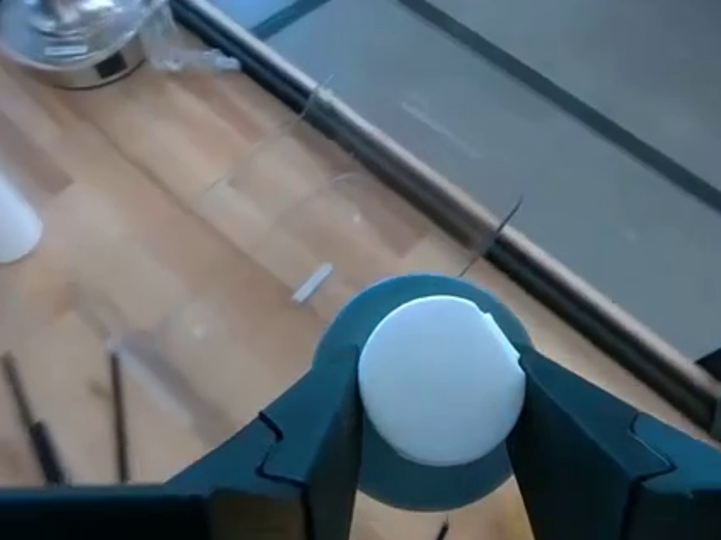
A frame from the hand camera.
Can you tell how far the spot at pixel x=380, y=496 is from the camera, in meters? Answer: 0.105
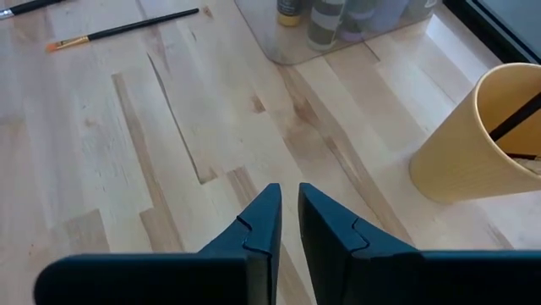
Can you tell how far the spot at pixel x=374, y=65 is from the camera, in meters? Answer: 0.306
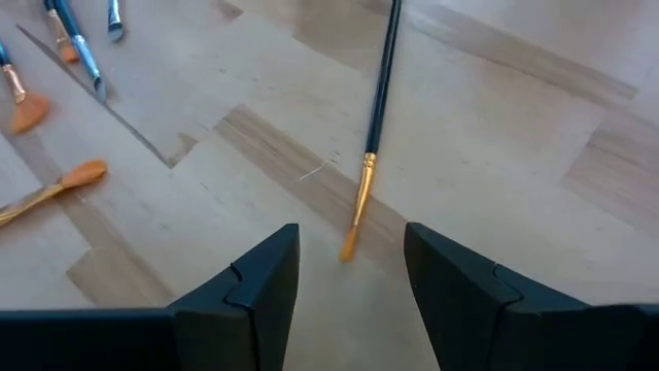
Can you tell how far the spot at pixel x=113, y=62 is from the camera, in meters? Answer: 0.181
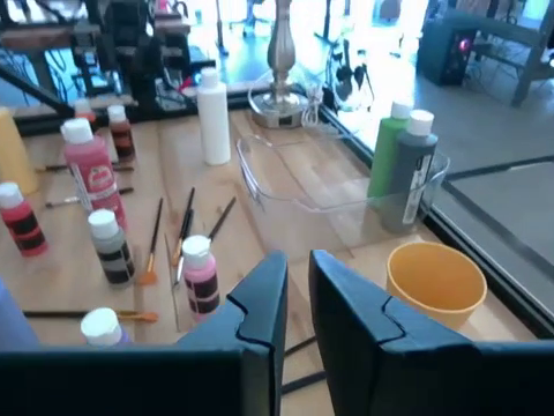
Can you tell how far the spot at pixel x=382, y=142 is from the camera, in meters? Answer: 0.512
